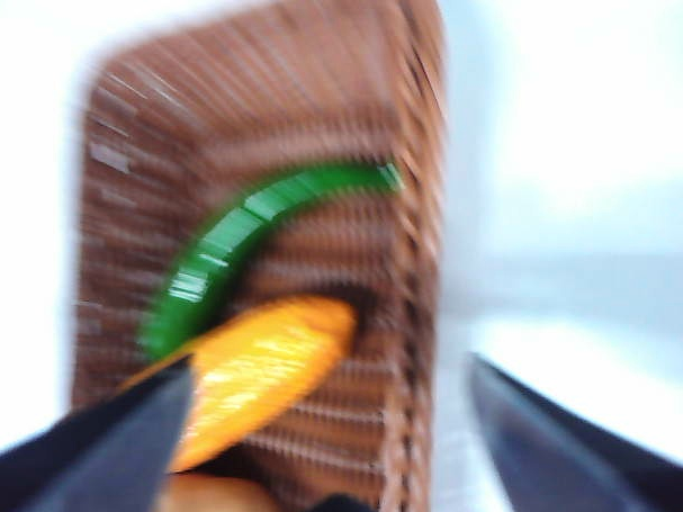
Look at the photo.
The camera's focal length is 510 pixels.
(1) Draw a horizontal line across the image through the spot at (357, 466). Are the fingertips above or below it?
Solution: In the image, the fingertips are above the spot at (357, 466).
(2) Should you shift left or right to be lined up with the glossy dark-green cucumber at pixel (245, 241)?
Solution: From what I can see, left.
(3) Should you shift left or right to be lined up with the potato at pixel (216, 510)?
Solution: From what I can see, left.
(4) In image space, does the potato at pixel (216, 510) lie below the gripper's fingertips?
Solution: Yes.
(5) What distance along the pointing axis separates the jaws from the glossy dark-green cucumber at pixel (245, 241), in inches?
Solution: Around 4.6 in to go.
